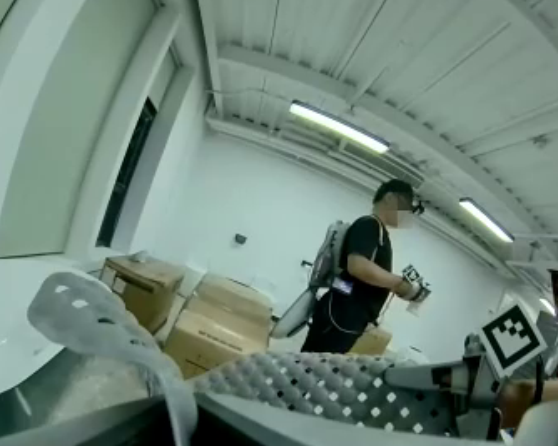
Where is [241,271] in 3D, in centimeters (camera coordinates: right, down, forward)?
(-48.9, 65.4, 341.2)

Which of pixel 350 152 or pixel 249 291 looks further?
pixel 350 152

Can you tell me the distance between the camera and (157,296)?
1.34 meters

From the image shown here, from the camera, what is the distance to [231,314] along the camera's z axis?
143.9 centimetres

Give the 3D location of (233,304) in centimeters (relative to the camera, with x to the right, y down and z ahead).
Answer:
(-26.3, 50.2, 149.7)

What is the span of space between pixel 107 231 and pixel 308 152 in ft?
8.10

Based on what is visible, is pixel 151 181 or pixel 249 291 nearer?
pixel 249 291

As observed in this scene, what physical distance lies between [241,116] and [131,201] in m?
2.04

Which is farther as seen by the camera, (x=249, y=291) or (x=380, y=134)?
(x=380, y=134)

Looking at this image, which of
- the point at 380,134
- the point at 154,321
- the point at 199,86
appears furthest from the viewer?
the point at 380,134

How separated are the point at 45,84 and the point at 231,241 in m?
2.79

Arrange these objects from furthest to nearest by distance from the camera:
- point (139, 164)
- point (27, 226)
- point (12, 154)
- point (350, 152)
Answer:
1. point (350, 152)
2. point (139, 164)
3. point (27, 226)
4. point (12, 154)

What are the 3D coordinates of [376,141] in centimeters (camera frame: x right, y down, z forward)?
(95.7, -78.1, 256.1)

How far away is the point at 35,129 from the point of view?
0.80 m

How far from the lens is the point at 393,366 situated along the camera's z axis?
1.019 feet

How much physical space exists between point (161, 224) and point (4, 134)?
89.70 inches

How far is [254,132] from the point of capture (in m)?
3.15

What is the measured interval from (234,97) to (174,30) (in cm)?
147.8

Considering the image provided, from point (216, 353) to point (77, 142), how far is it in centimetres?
142.4

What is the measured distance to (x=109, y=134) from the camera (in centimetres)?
136.8

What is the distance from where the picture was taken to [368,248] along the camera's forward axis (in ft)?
3.89

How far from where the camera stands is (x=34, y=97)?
2.116 feet

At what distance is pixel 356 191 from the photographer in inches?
150.60
